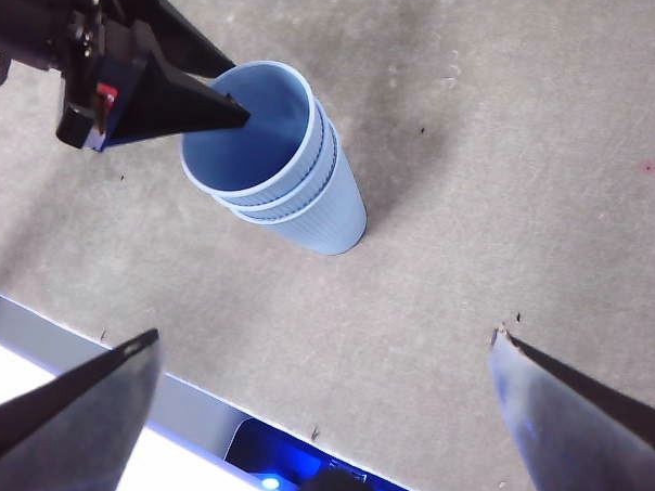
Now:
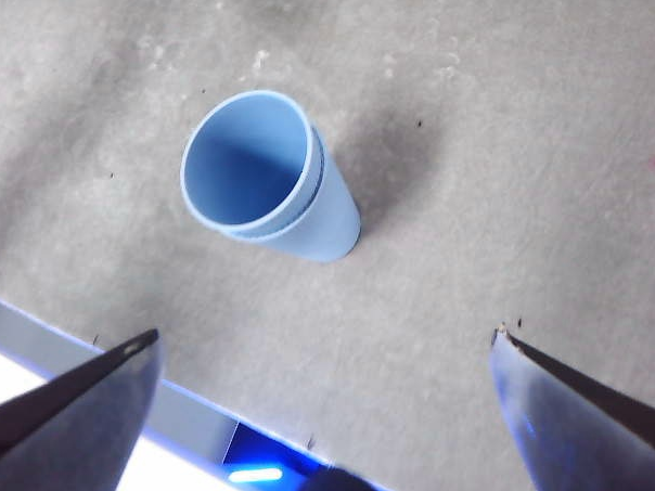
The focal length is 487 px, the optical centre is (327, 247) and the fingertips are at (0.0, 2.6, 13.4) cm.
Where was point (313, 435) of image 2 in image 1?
[318, 426]
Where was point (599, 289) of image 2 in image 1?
[594, 285]
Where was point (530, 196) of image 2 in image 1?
[528, 198]
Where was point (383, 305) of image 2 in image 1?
[386, 300]
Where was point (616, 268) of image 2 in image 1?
[610, 265]
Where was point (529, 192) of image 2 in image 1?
[527, 194]
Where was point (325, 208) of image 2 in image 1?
[333, 199]
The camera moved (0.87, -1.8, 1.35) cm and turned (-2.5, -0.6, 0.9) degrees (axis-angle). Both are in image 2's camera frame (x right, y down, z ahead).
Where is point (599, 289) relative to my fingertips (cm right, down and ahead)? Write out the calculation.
Match in image 1: (594, 285)
Lens distortion: small
Without the rotation = (594, 285) rotated by (2.5, 0.6, -0.9) degrees = (600, 260)
Parallax in y = 260 − 289 = -29 px
Pixels from centre = 260 − 247 = 13 px
Depth = (focal length × move down − pixels from centre × move ahead) ÷ parallax = (487 × (-1.8) − 13 × 1.35) ÷ (-29) = (-876.6 − 17.55) ÷ (-29) = -894.15 ÷ (-29) = 30.8 cm
Right of the camera ≈ 17.0 cm
Down from the camera ≈ 2.7 cm
From the fingertips = (right, down, depth) − fingertips = (17.0, 2.7, 30.8) − (0.0, 2.6, 13.4) = (17.0, 0.1, 17.4) cm
Would closing now pinch that exact spot? no
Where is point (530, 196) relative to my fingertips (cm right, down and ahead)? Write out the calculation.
Match in image 1: (528, 198)
Lens distortion: small
Without the rotation = (528, 198) rotated by (2.5, 0.6, -0.9) degrees = (534, 173)
Parallax in y = 173 − 196 = -23 px
Pixels from centre = 173 − 247 = -74 px
Depth = (focal length × move down − pixels from centre × move ahead) ÷ parallax = (487 × (-1.8) − (-74) × 1.35) ÷ (-23) = (-876.6 − (-99.9)) ÷ (-23) = -776.7 ÷ (-23) = 33.8 cm
Right of the camera = (x − centre x) × depth ÷ focal length = (530 − 327) × 33.8 ÷ 487 = 14.1 cm
Down from the camera = (y − centre y) × depth ÷ focal length = (196 − 247) × 33.8 ÷ 487 = -3.5 cm
From the fingertips = (right, down, depth) − fingertips = (14.1, -3.5, 33.8) − (0.0, 2.6, 13.4) = (14.1, -6.1, 20.4) cm
Would closing now pinch that exact spot? no
